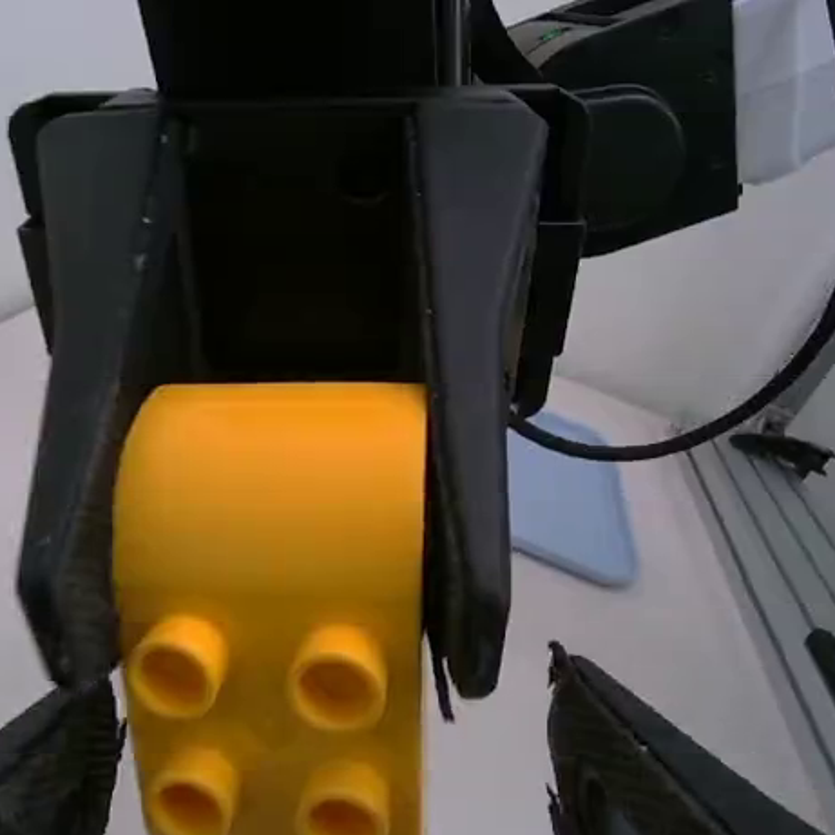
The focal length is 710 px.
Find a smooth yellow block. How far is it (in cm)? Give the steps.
Position in the image: (272, 515)
Endpoints: (120, 625), (421, 625)
Size in pixels = 421 - 120 = 301 px
Actual size ≈ 2.9 cm
Distance = focal length × actual size / size in pixels = 710 × 2.9 / 301 = 6.8 cm
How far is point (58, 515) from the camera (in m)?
0.063
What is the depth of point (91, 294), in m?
0.080
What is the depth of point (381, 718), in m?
0.068
